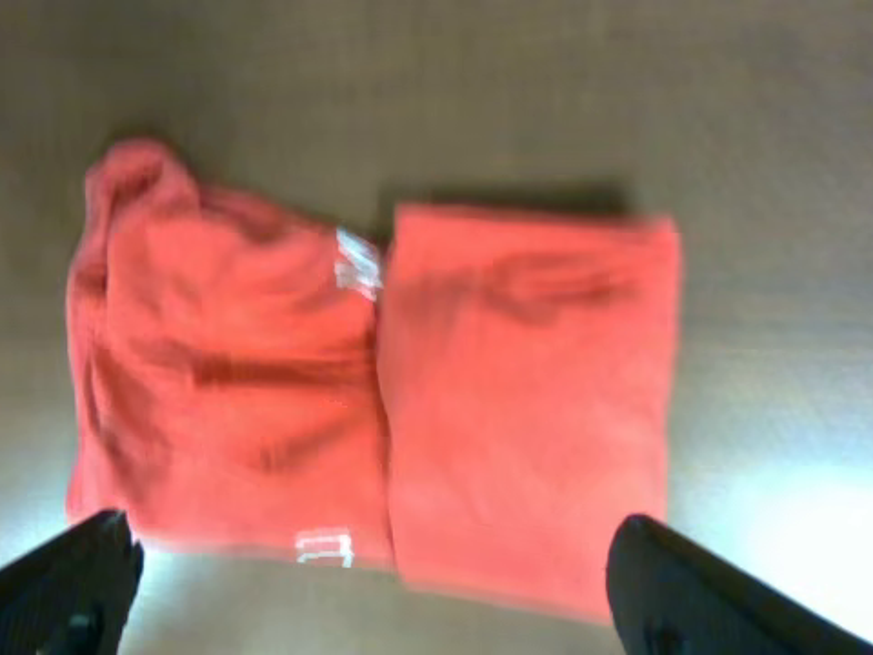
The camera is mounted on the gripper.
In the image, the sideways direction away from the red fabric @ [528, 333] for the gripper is left.
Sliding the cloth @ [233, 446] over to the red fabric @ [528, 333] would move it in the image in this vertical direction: up.
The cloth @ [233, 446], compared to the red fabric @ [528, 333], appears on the left side in the image.
